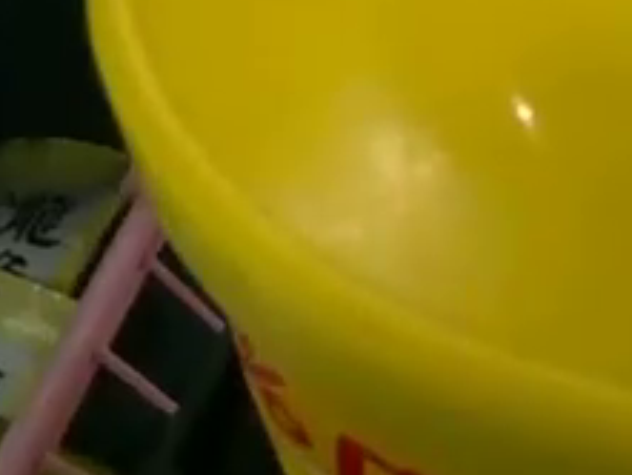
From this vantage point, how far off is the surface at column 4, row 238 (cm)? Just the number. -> 51.4
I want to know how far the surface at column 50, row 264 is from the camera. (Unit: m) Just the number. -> 0.490
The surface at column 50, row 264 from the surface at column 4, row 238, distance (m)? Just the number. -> 0.039
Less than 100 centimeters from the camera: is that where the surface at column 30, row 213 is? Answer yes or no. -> yes
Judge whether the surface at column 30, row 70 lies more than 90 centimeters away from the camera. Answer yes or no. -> no
